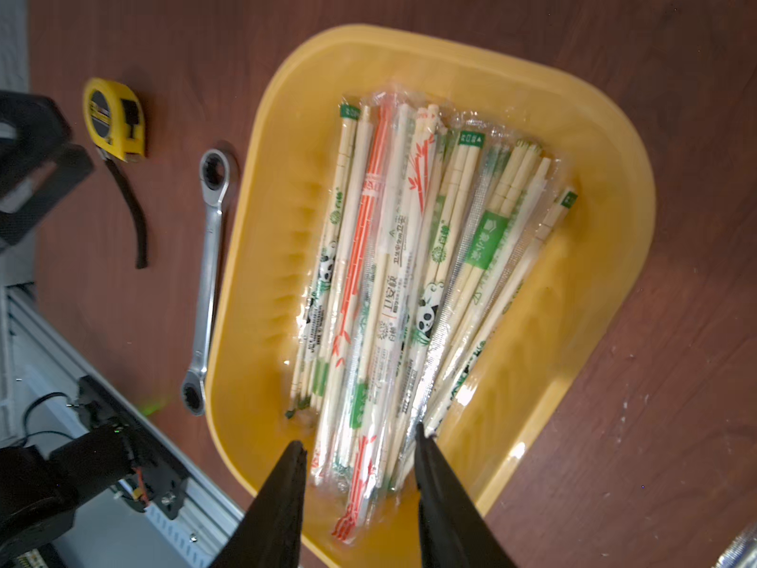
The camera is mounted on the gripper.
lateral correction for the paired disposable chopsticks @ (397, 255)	right
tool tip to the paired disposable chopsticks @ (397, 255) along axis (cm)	10.2
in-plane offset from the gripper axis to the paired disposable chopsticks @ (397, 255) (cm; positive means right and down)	1.5, -2.1
